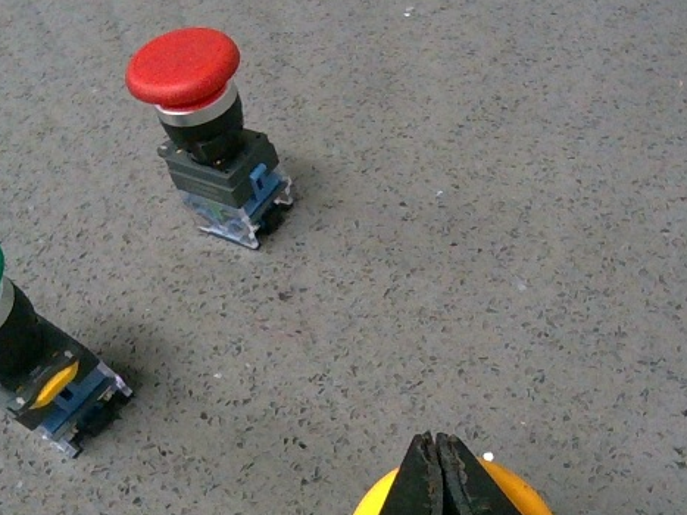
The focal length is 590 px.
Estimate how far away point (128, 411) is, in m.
0.211
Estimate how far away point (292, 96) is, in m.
0.306
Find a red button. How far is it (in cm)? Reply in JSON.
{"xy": [184, 68], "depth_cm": 19.5}
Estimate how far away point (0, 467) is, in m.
0.205
